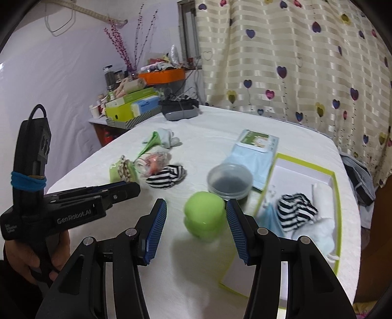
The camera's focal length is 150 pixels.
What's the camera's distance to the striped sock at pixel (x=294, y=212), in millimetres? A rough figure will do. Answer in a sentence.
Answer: It's roughly 170 mm from the lens.
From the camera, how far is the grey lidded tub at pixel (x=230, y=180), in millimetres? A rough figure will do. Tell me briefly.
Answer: 215 mm.
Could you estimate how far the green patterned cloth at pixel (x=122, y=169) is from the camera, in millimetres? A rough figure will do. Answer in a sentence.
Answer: The camera is 293 mm from the green patterned cloth at pixel (x=122, y=169).
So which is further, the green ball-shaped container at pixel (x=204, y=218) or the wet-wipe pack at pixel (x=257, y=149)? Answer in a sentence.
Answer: The wet-wipe pack sits farther back.
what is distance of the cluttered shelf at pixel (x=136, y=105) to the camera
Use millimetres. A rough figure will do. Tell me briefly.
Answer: Looks like 620 mm.
